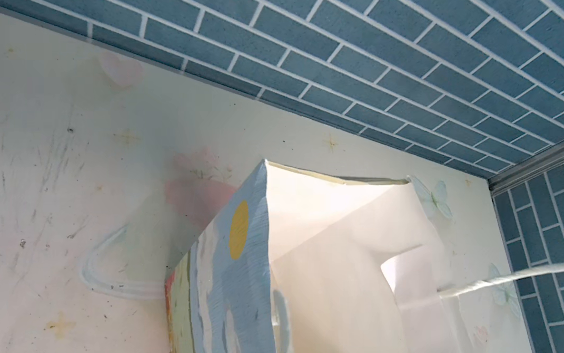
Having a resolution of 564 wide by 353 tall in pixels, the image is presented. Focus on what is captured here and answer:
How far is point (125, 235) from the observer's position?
1.293ft

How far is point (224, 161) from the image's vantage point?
501 millimetres

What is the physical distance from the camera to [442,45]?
0.55 metres

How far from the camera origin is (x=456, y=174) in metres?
0.79

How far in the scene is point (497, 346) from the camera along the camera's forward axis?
2.048ft

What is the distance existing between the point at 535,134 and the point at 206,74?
65.9 centimetres

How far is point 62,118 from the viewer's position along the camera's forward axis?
0.42m

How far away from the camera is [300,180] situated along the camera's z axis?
0.644 ft

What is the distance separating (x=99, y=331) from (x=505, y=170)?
0.90 metres

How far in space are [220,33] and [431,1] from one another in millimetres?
274

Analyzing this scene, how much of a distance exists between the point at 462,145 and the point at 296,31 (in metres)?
0.45

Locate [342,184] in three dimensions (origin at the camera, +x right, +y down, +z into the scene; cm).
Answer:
(3.6, 0.6, 21.4)

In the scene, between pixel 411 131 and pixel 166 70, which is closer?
pixel 166 70

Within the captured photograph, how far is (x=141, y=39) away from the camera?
0.51m

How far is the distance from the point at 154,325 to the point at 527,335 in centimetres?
74.1

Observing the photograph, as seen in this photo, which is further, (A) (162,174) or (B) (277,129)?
(B) (277,129)

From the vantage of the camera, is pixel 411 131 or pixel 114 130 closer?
pixel 114 130

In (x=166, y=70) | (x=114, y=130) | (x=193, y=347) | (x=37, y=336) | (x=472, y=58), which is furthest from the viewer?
(x=472, y=58)

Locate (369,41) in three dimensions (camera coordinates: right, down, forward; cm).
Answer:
(12.3, -17.1, 53.2)

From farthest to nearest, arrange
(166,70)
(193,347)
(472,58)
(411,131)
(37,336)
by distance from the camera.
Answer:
(411,131) > (472,58) > (166,70) > (37,336) > (193,347)

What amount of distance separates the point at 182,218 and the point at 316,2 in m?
0.30

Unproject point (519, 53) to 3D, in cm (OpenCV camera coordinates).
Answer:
(35.6, -16.5, 56.4)

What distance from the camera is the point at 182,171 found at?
463mm
